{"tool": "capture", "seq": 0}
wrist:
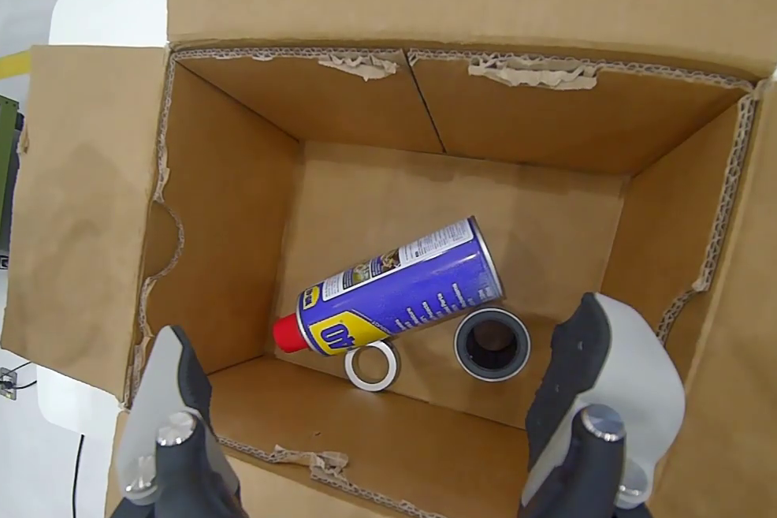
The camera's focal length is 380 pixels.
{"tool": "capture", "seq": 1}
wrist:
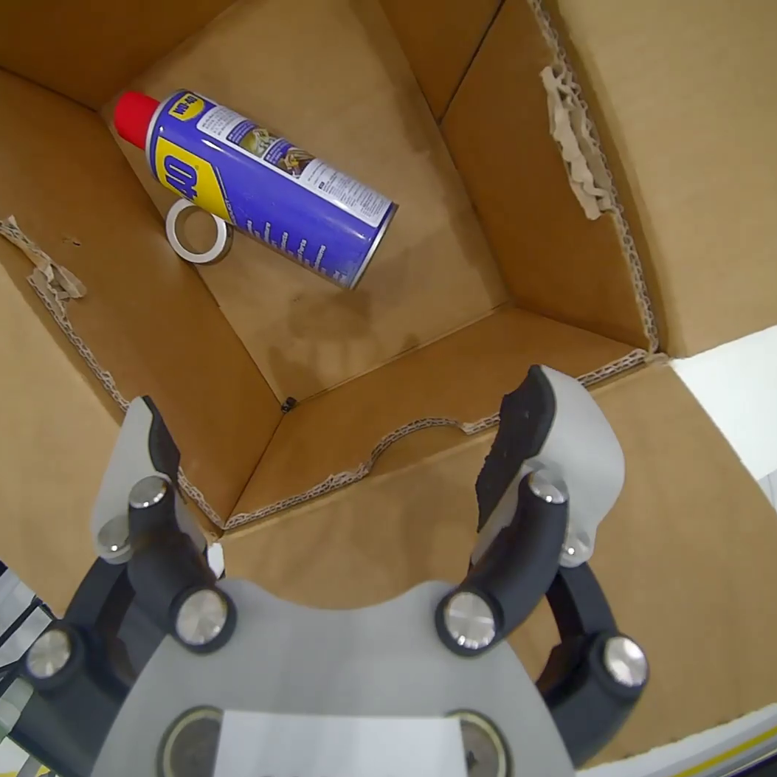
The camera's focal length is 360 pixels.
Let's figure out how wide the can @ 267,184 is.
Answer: 0.062m wide.
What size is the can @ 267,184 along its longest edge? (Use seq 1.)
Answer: About 0.195m.
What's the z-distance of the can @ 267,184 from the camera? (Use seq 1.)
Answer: 0.212m.
